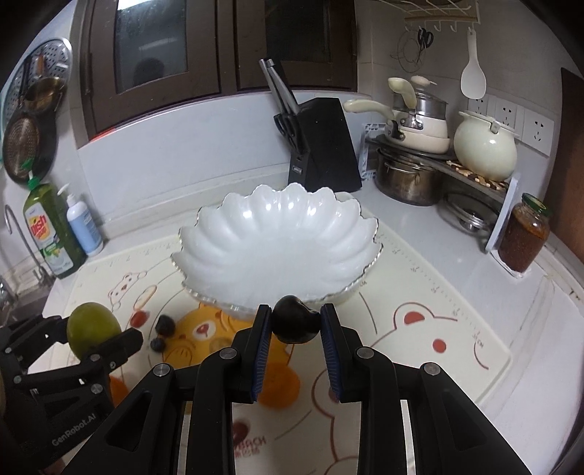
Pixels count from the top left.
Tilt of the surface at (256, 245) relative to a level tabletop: 6 deg
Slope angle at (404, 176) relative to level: 83 deg
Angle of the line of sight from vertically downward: 54 deg
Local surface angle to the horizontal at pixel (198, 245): 58 deg
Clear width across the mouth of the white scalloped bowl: 270mm
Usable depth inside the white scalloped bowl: 62mm
